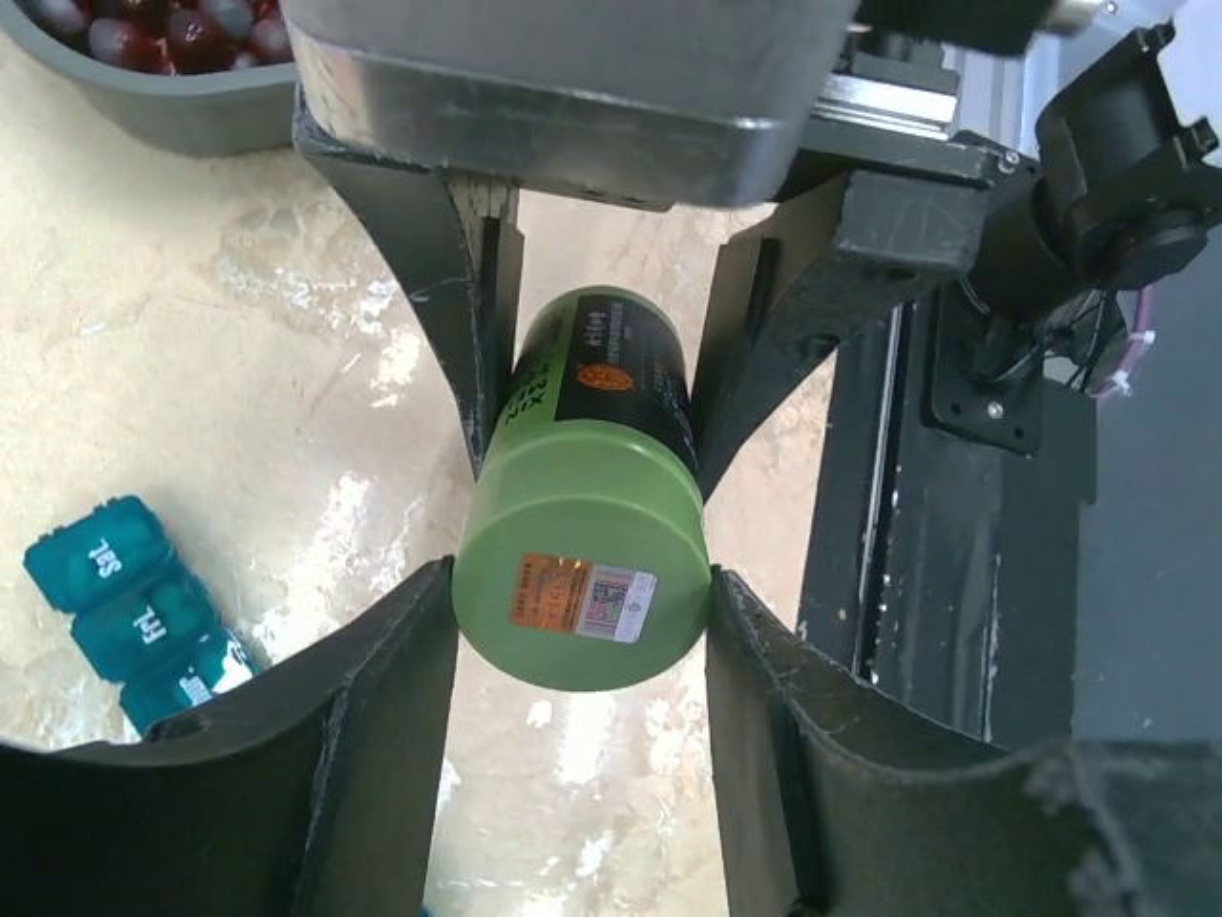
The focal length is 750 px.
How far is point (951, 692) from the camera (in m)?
0.353
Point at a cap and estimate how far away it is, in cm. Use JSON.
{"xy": [573, 545], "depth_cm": 13.4}
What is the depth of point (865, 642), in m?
0.355
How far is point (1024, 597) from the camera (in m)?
0.377
